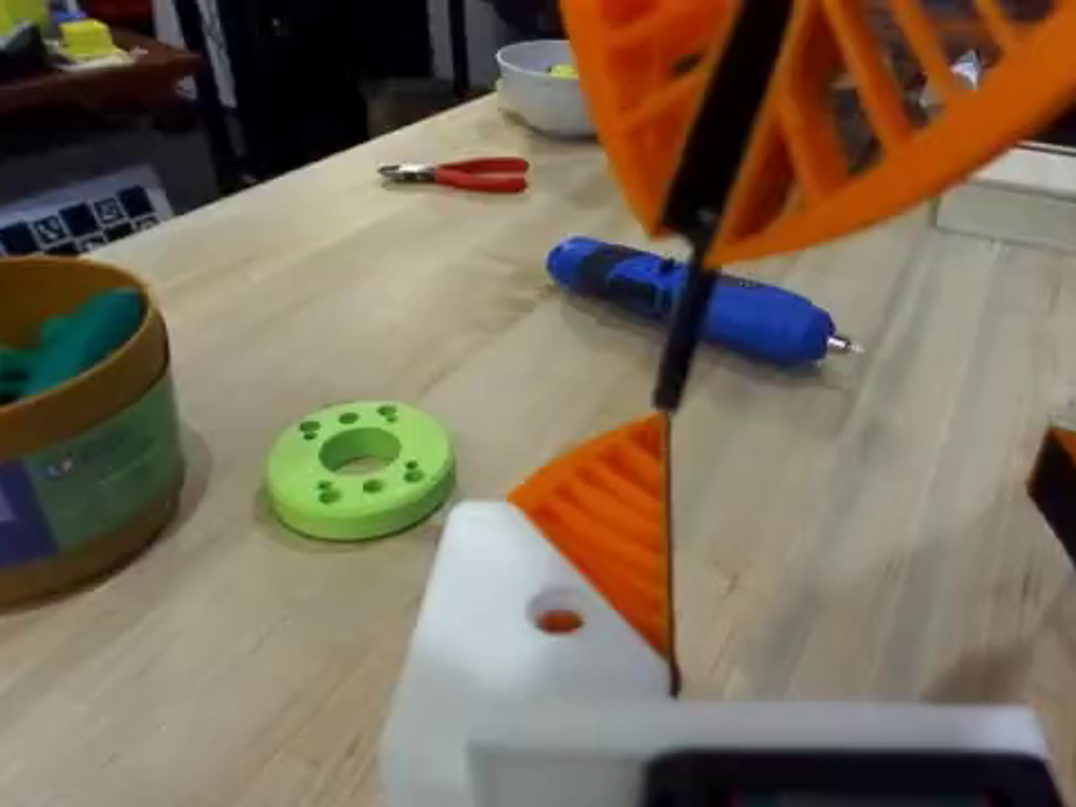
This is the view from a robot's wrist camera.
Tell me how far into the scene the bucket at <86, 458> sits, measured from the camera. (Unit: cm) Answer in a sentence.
The bucket at <86, 458> lies at roughly 31.8 centimeters from the camera.

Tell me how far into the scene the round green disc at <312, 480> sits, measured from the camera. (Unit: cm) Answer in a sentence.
The round green disc at <312, 480> lies at roughly 38.1 centimeters from the camera.

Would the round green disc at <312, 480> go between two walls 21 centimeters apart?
Yes

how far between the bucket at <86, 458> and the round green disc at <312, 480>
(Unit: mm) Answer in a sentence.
A straight line from the bucket at <86, 458> to the round green disc at <312, 480> would be 89 millimeters long.

